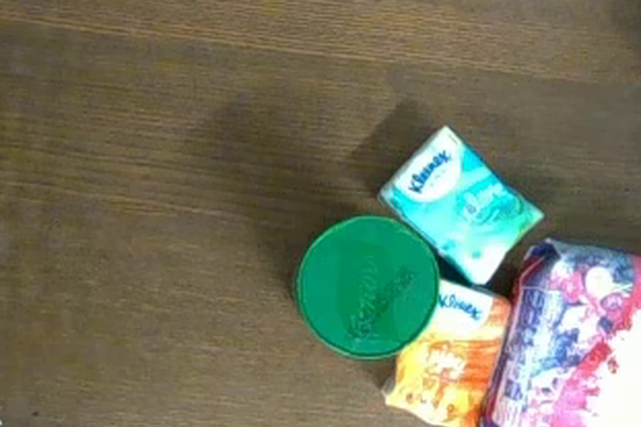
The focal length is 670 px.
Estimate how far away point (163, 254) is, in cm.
39.6
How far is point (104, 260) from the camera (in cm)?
39.7
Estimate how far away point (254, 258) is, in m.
0.394
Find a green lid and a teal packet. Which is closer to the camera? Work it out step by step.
Green lid: at (369, 277), depth ~ 31.0 cm
Teal packet: at (448, 194), depth ~ 36.0 cm
Comparison: 31.0 < 36.0
Answer: green lid
